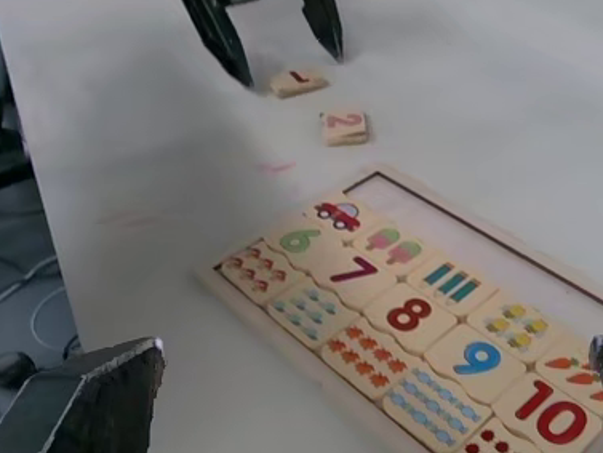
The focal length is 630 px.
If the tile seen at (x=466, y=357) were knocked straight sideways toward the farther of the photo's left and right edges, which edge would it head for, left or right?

Left

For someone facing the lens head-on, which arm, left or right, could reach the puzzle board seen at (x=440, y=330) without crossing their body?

Left

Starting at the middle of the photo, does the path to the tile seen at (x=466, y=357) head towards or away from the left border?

Away from

